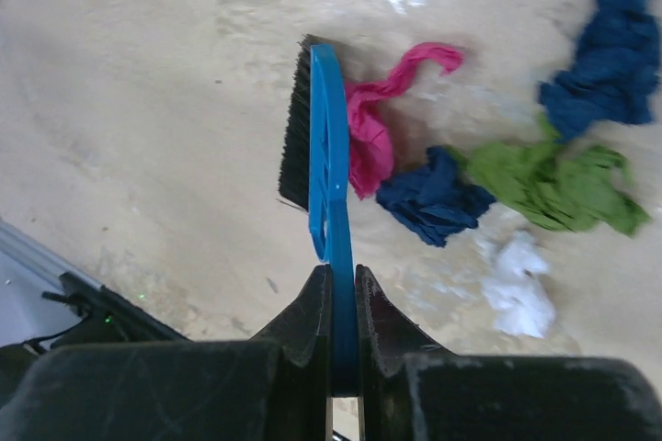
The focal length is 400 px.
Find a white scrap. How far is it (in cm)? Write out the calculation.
Location: (513, 291)
Edge pixels: (482, 290), (540, 283)
Apparent size = √((540 − 482)² + (290 − 283)²) = 58 px
True size ≈ 2.9 cm
Distance from the camera = focal length × true size ÷ apparent size = 400 × 2.9 ÷ 58 = 20.0 cm
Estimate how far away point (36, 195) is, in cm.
43.0
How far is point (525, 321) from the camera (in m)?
0.205
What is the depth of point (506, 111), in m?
0.165
